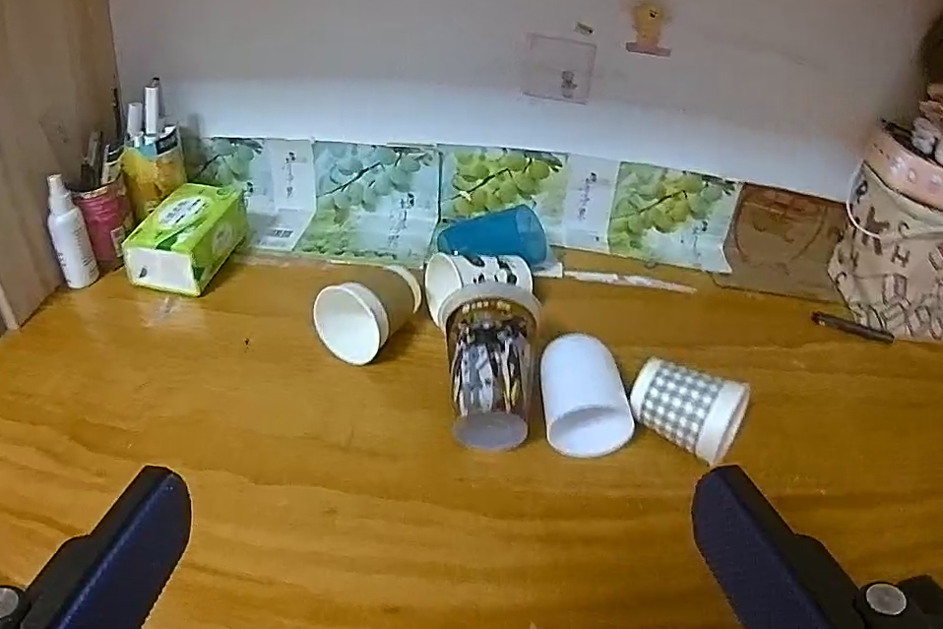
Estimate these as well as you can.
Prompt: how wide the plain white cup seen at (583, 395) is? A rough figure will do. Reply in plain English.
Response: I'd say 6 cm.

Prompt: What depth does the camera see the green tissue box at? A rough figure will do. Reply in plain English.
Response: About 57 cm from the camera.

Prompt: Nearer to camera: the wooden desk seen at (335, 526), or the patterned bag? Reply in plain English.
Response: That's the wooden desk.

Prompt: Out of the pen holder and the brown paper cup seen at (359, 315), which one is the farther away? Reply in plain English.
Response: It would be the pen holder.

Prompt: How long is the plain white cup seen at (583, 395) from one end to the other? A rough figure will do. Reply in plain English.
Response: Around 10 cm, longest side.

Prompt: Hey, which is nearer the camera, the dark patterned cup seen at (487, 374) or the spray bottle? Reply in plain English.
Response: The dark patterned cup, I think.

